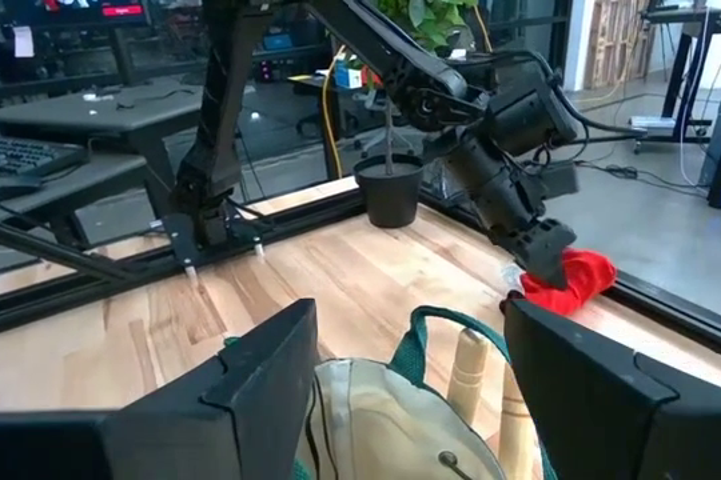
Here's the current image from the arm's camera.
In the photo, the pale wooden handle at <471, 348> is found to the right of the gripper.
In the wrist camera image, the vertical offset of the pale wooden handle at <471, 348> from the gripper's pointing line is 3 inches down.
The green handle strap at <406, 364> lies roughly 6 inches from the fingertips.
